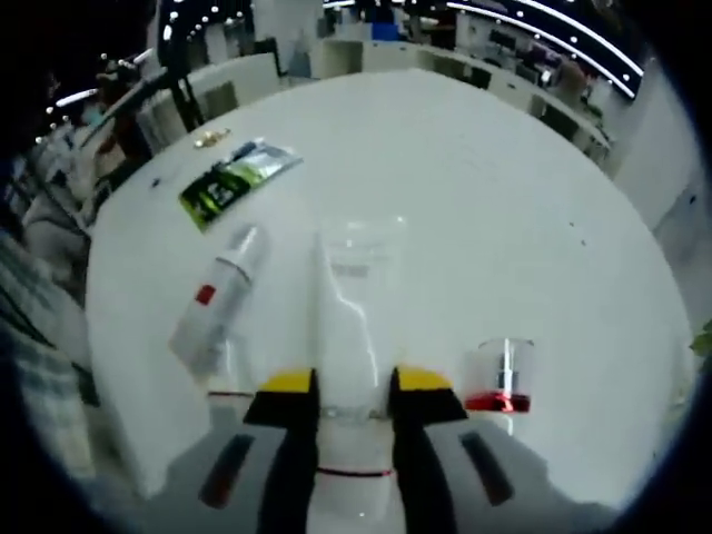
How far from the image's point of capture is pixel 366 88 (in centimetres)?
45.1

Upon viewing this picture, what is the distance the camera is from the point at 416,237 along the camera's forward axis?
0.689 ft

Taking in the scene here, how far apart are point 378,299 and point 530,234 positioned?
0.664 feet

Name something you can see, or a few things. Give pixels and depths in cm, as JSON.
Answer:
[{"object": "red label", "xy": [206, 295], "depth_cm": 14.1}, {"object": "green sachet", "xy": [236, 180], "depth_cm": 24.7}, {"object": "white squeeze tube", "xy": [345, 300], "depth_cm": 16.0}, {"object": "white table", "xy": [501, 200], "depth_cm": 24.3}]

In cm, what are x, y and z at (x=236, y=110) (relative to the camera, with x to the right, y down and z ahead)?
(-28.2, -36.4, 40.5)

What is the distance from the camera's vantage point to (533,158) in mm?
315

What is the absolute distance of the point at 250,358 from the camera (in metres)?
0.156

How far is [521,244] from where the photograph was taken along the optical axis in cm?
20.8

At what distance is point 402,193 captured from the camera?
0.796ft

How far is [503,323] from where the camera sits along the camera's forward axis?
0.168m

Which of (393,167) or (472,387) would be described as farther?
(393,167)

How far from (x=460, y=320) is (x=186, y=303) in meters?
0.245

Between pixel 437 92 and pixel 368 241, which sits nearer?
pixel 368 241

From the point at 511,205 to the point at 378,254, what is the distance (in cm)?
19.7

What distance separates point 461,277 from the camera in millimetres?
190

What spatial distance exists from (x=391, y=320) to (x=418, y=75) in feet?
2.775

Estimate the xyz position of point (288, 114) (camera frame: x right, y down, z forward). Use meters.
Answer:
(-0.128, -0.287, 0.362)

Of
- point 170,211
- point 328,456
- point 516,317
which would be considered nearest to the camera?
point 328,456
